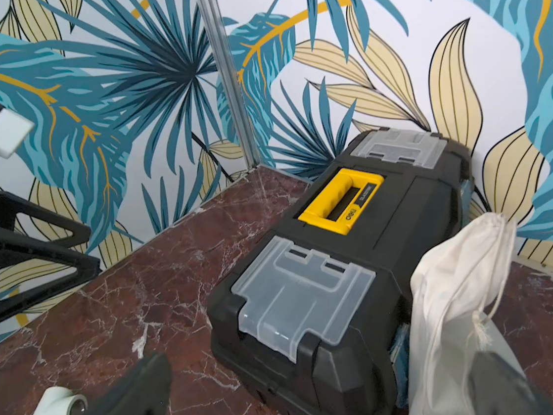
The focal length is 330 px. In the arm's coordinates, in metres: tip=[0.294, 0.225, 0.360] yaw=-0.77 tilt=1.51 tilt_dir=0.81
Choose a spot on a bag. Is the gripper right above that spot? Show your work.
Bag: pixel (460, 275)
Going straight down, the gripper lands: below the image
Gap right in the image ≈ 0.091 m
Gap up in the image ≈ 0.126 m
Image right, in the arm's axes = (cos(yaw), sin(yaw)) = (cos(-0.77), sin(-0.77)) = (0.718, -0.696)
Image up, in the arm's axes = (-sin(yaw), cos(yaw)) = (0.696, 0.718)
Move = gap right × image right + gap up × image up = 0.091 × (0.718, -0.696) + 0.126 × (0.696, 0.718) = (0.153, 0.027) m
Target = tip + move = (0.294, 0.225) + (0.153, 0.027) = (0.447, 0.252) m
Length of the move = √(0.153² + 0.027²) = 0.155 m
Lined up (within 0.02 m)? 0.155 ≥ 0.02, so no
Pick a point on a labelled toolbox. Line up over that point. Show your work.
Labelled toolbox: pixel (311, 304)
Going straight down, the gripper lands: below the image
Gap right in the image ≈ -0.030 m
Gap up in the image ≈ 0.160 m
Image right, in the arm's axes = (cos(yaw), sin(yaw)) = (cos(-0.77), sin(-0.77)) = (0.718, -0.696)
Image up, in the arm's axes = (-sin(yaw), cos(yaw)) = (0.696, 0.718)
Move = gap right × image right + gap up × image up = -0.030 × (0.718, -0.696) + 0.160 × (0.696, 0.718) = (0.090, 0.136) m
Target = tip + move = (0.294, 0.225) + (0.090, 0.136) = (0.384, 0.361) m
Length of the move = √(0.090² + 0.136²) = 0.163 m
Lined up to begin with (within 0.02 m)? 0.163 ≥ 0.02, so no
